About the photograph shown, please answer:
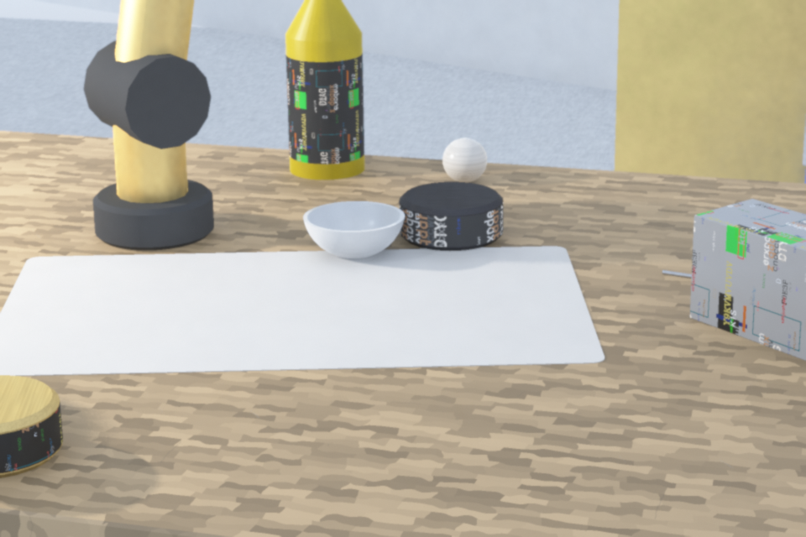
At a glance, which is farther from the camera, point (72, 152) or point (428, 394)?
point (72, 152)

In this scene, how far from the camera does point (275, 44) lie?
5916mm

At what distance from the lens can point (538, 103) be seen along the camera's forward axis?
5.153 meters

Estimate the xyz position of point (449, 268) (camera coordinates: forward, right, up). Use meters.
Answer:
(1.429, 0.036, 0.000)

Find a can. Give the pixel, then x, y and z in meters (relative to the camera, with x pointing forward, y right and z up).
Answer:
(452, 216), at (1.453, 0.039, 0.042)

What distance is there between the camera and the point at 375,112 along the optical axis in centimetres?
508.5

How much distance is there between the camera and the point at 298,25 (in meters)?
1.632

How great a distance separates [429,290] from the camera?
4.529 feet

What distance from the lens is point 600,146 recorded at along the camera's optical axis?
4.725 m

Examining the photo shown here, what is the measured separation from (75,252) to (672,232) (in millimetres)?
488

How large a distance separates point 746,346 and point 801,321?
47mm

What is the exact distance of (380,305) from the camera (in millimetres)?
1351

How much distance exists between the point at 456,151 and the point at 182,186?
0.871 ft

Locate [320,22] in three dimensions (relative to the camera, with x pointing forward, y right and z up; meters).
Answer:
(1.623, -0.073, 0.218)

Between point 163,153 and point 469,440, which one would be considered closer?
point 469,440

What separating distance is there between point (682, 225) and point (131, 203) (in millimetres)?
455

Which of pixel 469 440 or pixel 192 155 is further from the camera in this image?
pixel 192 155

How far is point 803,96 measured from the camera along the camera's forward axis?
9.154ft
